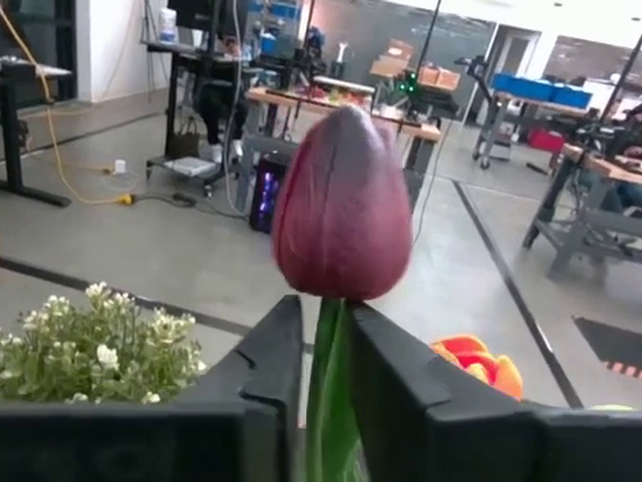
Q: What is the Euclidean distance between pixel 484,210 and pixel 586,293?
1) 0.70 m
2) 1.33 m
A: 2) 1.33 m
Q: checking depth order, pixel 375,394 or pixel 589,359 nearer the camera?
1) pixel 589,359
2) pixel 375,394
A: 2) pixel 375,394
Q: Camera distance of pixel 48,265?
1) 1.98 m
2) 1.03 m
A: 1) 1.98 m
